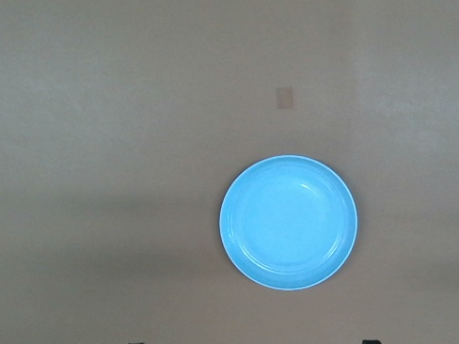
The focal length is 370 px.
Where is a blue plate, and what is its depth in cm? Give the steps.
Pixel: (288, 213)
Edge pixels: (220, 222), (356, 222)
Apparent size = 356 − 220 = 136 px
Real size ≈ 19.8 cm
Distance from the camera = focal length × real size / apparent size = 370 × 19.8 / 136 = 53.9 cm
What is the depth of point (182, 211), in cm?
54.7
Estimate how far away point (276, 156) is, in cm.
53.2
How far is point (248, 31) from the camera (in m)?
0.501
